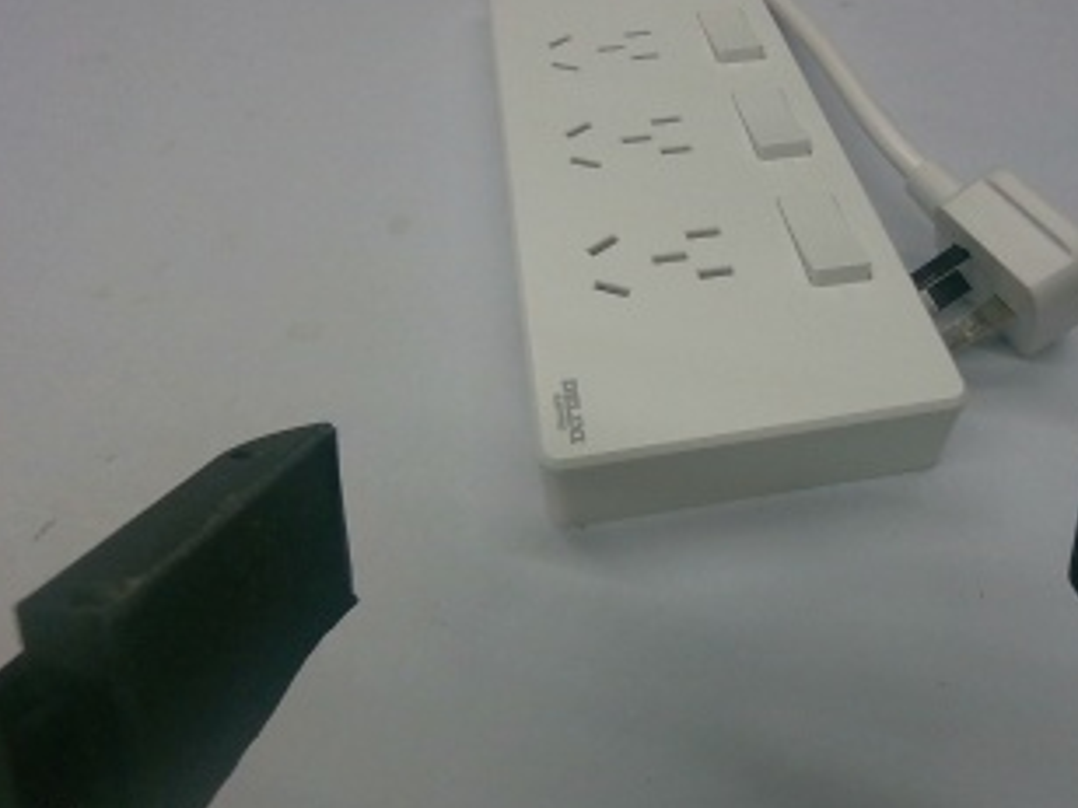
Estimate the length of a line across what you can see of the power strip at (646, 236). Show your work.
True size ~ 8.3 cm
Opposite edges: (519, 255), (868, 203)
Apparent size = sqrt((868 - 519)**2 + (255 - 203)**2) = 353 px
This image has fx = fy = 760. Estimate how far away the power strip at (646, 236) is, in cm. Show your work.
Depth = focal length * true size / apparent size = 760 * 8.3 / 353 = 17.9 cm
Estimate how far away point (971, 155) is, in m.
0.23
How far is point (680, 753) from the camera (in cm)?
13.6
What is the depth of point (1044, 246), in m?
0.16
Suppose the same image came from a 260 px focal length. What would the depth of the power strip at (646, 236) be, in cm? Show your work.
Depth = focal length * true size / apparent size = 260 * 8.3 / 353 = 6.1 cm
